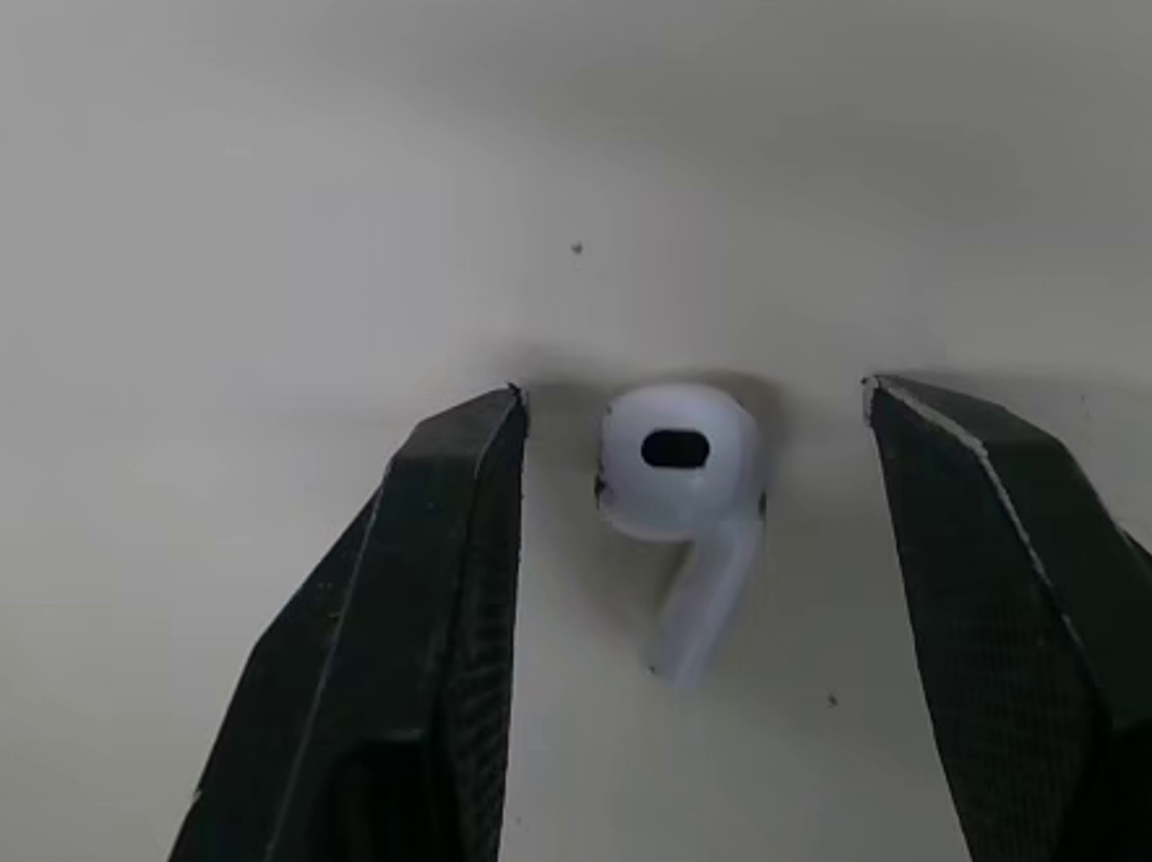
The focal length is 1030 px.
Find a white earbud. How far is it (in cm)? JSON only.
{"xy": [678, 444], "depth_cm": 10.1}
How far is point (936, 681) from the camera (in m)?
0.088
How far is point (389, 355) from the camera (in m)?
0.106
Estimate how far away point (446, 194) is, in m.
0.105
